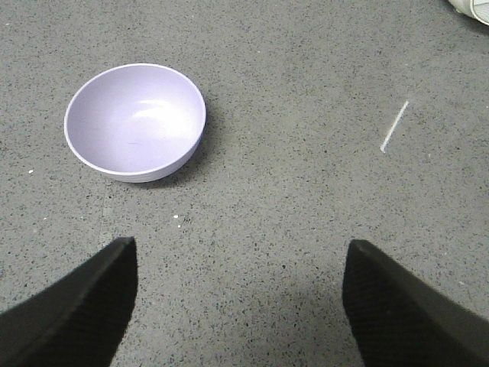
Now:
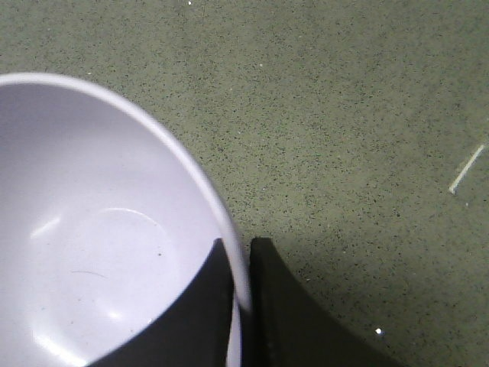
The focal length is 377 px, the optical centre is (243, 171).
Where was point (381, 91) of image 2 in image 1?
[310, 41]
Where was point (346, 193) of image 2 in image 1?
[278, 135]
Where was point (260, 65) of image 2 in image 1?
[192, 16]
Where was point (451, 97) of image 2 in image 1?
[374, 45]
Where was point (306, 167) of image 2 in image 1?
[239, 111]
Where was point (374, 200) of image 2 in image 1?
[304, 140]
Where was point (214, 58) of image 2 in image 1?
[143, 9]
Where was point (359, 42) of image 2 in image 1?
out of view
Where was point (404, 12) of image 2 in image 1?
out of view
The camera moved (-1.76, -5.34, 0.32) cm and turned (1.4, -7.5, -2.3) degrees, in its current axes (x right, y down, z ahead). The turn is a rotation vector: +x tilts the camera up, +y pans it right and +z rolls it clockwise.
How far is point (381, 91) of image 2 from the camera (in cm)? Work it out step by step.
In image 1: (310, 41)
Lens distortion: small
With the camera's turn undone = (310, 41) rotated by (-1.4, 7.5, 2.3) degrees = (367, 51)
Shift in y = 51 − 91 = -40 px
Pixels from centre = 51 − 171 = -120 px
Depth = (focal length × move down − pixels from centre × move ahead) ÷ shift = (377 × (-5.34) − (-120) × 0.32) ÷ (-40) = (-2013.18 − (-38.4)) ÷ (-40) = -1974.78 ÷ (-40) = 49.4 cm
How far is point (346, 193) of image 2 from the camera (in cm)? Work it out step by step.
In image 1: (278, 135)
Lens distortion: small
With the camera's turn undone = (278, 135) rotated by (-1.4, 7.5, 2.3) degrees = (330, 146)
Shift in y = 146 − 193 = -47 px
Pixels from centre = 146 − 171 = -25 px
Depth = (focal length × move down − pixels from centre × move ahead) ÷ shift = (377 × (-5.34) − (-25) × 0.32) ÷ (-47) = (-2013.18 − (-8)) ÷ (-47) = -2005.18 ÷ (-47) = 42.7 cm
